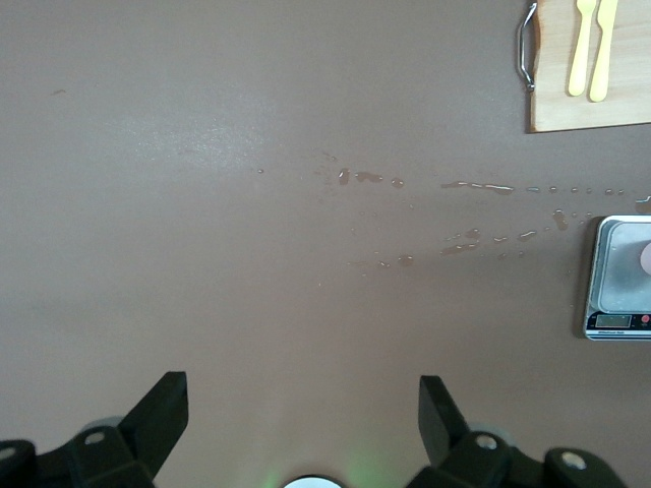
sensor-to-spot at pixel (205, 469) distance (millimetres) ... 712
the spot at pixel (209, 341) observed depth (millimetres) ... 659
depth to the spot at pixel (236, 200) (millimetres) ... 609
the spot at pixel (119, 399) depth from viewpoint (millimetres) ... 683
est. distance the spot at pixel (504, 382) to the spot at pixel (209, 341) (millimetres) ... 507
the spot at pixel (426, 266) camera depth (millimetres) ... 631
